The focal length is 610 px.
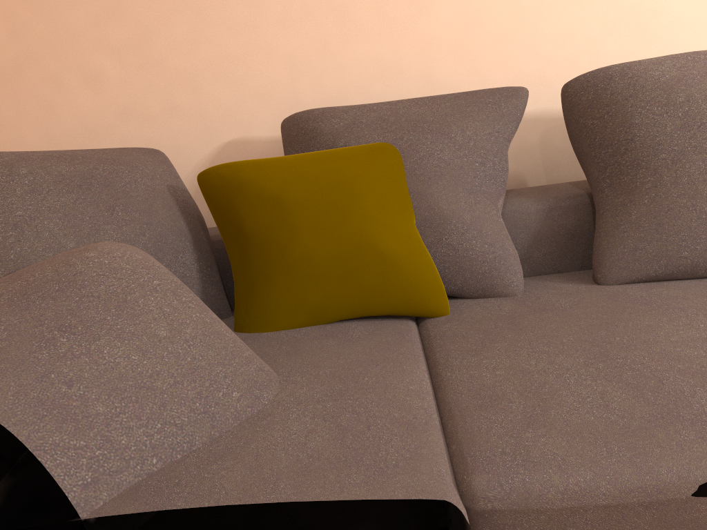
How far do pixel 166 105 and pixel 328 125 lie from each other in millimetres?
684

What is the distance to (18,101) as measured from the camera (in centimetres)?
215

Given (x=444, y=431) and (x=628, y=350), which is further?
(x=628, y=350)

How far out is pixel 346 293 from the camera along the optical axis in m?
1.52

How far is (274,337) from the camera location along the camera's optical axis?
148 cm

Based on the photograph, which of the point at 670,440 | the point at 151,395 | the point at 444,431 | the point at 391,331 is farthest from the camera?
the point at 391,331

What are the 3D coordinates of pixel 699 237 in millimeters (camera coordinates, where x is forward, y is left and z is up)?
(1506, -852, 69)

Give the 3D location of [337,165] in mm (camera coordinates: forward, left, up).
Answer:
(1619, 41, 264)

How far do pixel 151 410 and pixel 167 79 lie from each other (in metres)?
1.47

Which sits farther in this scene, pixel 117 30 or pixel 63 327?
pixel 117 30

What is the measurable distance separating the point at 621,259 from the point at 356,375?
80cm

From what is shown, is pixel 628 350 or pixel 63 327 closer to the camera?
pixel 63 327

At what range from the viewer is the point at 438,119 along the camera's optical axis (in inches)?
68.6

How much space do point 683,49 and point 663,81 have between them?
2.13ft

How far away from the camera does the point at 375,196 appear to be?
1578mm

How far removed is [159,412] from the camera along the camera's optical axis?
1.00 m

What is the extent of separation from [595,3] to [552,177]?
1.93 ft

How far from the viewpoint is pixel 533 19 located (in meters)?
2.06

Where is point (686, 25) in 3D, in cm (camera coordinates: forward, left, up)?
(206, -112, 81)

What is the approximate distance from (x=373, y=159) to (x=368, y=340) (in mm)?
513

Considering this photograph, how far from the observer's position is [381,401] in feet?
3.74

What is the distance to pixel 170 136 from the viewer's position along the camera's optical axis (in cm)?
218

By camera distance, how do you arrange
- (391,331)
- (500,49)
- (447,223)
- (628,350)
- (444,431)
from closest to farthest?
(444,431) → (628,350) → (391,331) → (447,223) → (500,49)
